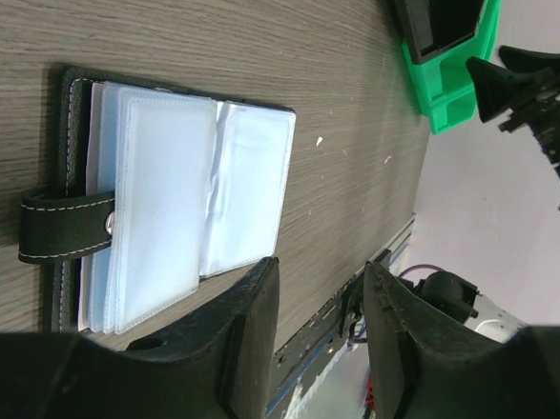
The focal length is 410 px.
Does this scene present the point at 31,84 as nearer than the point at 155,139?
Yes

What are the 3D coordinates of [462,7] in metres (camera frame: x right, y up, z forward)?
(0.186, 0.207, 0.401)

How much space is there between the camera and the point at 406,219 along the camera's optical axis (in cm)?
78.6

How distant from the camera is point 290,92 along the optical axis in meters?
0.273

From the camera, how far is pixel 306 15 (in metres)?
0.264

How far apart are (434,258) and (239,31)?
0.733m

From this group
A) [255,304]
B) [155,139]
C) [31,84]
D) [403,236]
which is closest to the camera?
[255,304]

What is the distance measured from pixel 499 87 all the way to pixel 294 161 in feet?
0.891

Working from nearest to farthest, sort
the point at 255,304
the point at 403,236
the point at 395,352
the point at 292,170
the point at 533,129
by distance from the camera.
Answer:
the point at 395,352
the point at 255,304
the point at 292,170
the point at 533,129
the point at 403,236

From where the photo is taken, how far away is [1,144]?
13.3 centimetres

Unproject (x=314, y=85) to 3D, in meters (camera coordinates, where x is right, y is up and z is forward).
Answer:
(0.026, 0.090, 0.299)

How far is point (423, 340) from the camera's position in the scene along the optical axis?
69 mm

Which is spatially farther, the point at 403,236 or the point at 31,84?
the point at 403,236

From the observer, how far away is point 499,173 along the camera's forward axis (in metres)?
0.729

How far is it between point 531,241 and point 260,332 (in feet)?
2.561

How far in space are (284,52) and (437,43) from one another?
0.234 m

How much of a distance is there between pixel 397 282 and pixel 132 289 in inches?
4.29

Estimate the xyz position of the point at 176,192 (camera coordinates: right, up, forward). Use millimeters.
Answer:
(-44, 7, 184)

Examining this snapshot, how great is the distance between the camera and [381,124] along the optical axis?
1.538 ft

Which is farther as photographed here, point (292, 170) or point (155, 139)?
point (292, 170)

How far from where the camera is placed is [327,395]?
57.6 centimetres

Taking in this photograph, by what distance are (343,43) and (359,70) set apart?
0.155 feet

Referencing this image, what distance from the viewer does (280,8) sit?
9.35 inches
